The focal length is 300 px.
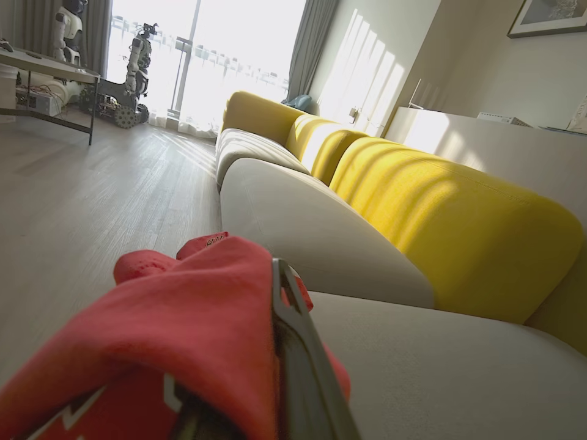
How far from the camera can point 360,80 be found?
2.598m

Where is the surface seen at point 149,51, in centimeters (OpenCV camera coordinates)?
(-142.6, -167.4, 287.5)

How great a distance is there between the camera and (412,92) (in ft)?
6.731

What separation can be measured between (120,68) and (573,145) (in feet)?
12.723

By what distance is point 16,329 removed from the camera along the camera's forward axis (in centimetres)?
67.2

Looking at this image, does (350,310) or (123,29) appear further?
(123,29)

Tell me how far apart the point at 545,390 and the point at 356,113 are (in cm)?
221.6

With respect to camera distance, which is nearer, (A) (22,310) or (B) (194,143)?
(A) (22,310)

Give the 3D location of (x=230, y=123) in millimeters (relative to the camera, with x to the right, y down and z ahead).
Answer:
(-608, -920, 2875)

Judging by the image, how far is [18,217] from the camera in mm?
1054

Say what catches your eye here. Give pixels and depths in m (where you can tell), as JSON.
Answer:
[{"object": "table", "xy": [26, 62], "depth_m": 1.543}, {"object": "fabric", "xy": [190, 329]}]

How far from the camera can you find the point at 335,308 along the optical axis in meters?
0.582

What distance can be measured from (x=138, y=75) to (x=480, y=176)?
314.0 cm

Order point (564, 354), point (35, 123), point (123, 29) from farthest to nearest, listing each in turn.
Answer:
1. point (123, 29)
2. point (35, 123)
3. point (564, 354)

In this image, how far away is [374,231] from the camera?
113.5 cm

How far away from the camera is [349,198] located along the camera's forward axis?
1580mm

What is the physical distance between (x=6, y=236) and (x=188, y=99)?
10.114 ft

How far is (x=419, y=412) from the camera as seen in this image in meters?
0.424
